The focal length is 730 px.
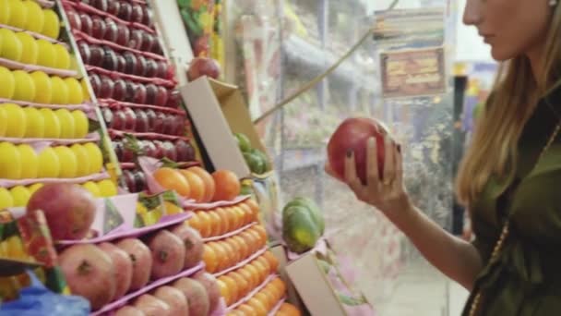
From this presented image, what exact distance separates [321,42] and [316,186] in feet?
3.12

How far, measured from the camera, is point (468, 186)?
1.70 meters

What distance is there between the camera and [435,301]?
5.91 m

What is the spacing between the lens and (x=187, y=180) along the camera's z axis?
2404 mm

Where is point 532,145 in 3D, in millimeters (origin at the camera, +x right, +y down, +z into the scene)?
(537, -26, 1560)

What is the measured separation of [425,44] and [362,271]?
161 centimetres

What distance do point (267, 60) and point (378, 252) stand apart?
7.21 ft

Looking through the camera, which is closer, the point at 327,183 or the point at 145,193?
the point at 145,193

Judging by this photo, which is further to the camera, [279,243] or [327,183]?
[327,183]

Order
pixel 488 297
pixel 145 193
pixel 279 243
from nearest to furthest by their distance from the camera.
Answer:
pixel 488 297, pixel 145 193, pixel 279 243

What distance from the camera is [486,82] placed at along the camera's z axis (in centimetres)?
991

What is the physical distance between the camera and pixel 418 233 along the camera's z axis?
5.71ft

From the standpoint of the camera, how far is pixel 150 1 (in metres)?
3.19

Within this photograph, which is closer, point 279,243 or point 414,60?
point 279,243

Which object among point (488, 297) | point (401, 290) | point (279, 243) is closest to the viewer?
point (488, 297)

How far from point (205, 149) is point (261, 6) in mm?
1328

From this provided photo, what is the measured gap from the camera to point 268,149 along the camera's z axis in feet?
13.7

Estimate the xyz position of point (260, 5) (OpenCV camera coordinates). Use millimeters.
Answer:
(-110, -849, 4078)

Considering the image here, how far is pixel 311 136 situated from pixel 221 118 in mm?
1721

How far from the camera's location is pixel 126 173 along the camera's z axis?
8.07 ft

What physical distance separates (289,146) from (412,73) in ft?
3.35

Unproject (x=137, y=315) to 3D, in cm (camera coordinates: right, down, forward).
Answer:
(-29, 32, 149)

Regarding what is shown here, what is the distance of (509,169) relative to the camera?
5.17ft
